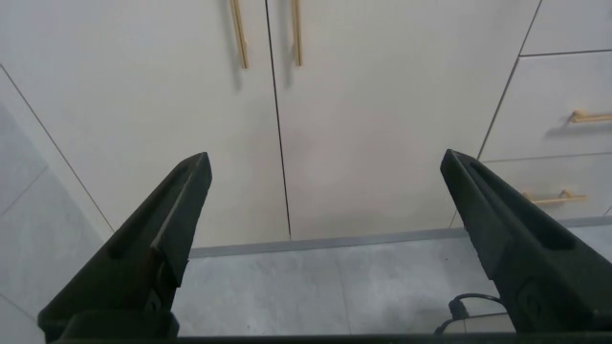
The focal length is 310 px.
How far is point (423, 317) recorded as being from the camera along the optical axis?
2.432 feet

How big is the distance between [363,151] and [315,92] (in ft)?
0.540

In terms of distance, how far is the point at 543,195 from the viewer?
76.3 cm

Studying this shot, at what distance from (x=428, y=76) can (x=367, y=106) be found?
0.112m

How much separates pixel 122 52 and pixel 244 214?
0.386 m

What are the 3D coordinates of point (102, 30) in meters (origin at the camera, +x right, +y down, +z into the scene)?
(-0.287, -0.206, 0.434)

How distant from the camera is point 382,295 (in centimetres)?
78.0

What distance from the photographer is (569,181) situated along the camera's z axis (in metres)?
0.739

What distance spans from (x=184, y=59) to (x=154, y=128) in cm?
14.1

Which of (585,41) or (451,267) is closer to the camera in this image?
(585,41)

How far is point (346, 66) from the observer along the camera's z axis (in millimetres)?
505

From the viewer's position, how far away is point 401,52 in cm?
49.7

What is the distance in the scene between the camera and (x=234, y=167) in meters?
0.614

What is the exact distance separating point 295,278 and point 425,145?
46.2 centimetres

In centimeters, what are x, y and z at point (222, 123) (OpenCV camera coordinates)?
(-14.8, -9.3, 54.8)

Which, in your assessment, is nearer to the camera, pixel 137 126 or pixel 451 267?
pixel 137 126

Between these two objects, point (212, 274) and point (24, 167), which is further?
point (212, 274)

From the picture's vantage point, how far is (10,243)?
497mm

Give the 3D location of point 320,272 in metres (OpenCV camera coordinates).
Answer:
(0.037, 0.253, 0.825)

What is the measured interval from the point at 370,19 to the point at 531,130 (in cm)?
41.8

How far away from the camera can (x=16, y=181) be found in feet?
1.674
